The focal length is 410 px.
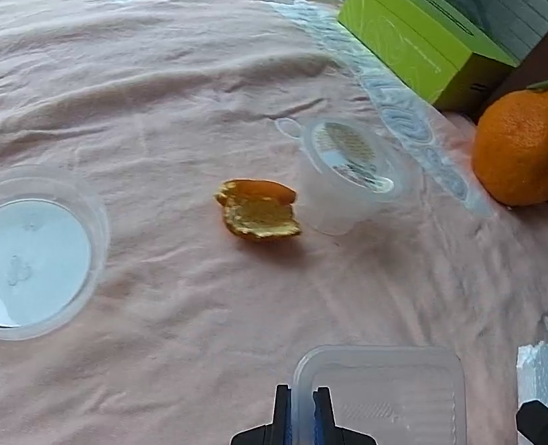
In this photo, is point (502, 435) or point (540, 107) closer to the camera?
point (502, 435)

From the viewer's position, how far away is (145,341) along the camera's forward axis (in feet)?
0.574

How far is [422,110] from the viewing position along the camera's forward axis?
0.415m

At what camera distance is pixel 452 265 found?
0.281 meters

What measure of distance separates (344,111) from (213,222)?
0.626ft

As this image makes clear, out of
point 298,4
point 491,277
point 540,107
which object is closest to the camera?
point 491,277

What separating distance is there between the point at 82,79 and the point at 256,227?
0.597 ft

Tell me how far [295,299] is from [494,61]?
1.261 ft

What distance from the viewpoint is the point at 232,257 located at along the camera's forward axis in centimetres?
22.1

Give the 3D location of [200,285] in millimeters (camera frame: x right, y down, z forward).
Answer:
(-37, 31, 203)

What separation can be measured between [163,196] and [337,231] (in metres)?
0.109

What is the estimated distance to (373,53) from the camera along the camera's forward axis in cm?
49.0

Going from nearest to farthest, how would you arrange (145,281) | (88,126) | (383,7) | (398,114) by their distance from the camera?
1. (145,281)
2. (88,126)
3. (398,114)
4. (383,7)

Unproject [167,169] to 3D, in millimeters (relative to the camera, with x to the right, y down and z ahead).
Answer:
(-65, -34, 245)

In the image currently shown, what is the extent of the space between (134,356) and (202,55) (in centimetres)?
27.1

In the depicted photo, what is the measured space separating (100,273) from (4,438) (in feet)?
0.299

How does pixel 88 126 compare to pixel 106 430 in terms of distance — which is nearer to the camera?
pixel 106 430

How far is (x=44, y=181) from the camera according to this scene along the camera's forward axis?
0.687ft

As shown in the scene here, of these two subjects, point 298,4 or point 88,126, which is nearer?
point 88,126

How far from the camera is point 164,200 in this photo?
0.754 feet

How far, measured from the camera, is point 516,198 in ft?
1.148

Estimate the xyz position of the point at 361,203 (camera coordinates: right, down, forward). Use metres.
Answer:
(0.048, -0.011, 0.223)

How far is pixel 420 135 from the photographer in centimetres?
39.4
